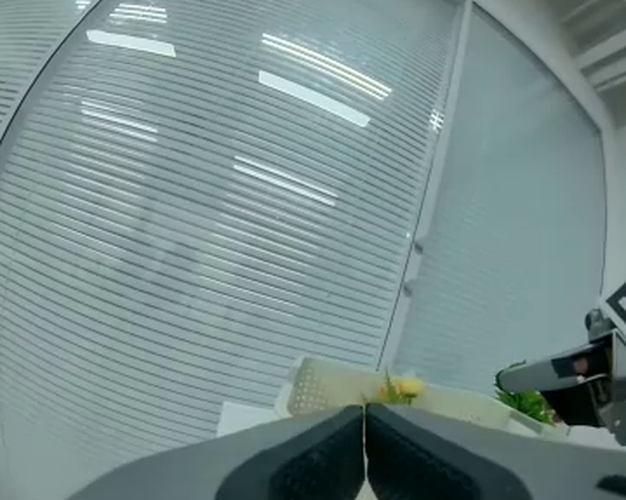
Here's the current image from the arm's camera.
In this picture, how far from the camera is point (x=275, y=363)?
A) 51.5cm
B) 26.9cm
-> A
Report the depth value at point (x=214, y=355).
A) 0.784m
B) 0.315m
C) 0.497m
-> C
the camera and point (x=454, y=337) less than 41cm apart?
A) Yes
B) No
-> B
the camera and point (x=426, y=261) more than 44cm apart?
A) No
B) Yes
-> B
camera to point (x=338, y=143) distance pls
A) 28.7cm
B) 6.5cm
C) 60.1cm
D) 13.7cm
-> C
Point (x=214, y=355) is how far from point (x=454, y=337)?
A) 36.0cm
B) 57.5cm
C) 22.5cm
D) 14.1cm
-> B
